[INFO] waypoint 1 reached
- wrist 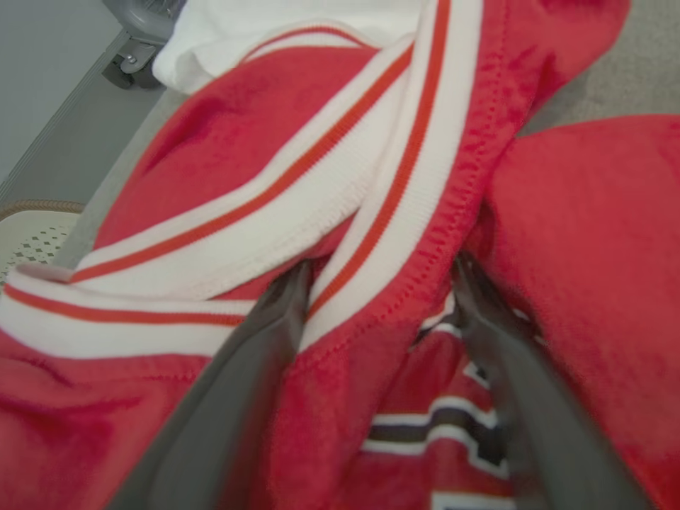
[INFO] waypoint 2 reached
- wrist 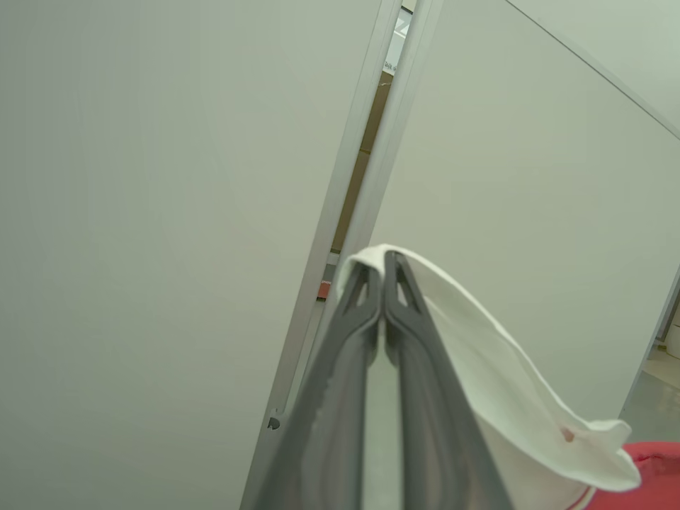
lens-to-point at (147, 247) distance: 18.2 inches.
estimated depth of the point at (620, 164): 27.2 inches.
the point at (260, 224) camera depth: 19.5 inches.
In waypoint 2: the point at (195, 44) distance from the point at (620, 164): 33.0 inches.
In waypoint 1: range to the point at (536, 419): 2.5 inches.
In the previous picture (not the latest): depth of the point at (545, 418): 2.5 inches.
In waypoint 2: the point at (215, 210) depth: 18.6 inches.
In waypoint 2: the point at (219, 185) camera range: 18.4 inches.
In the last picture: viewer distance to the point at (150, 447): 20.7 inches.
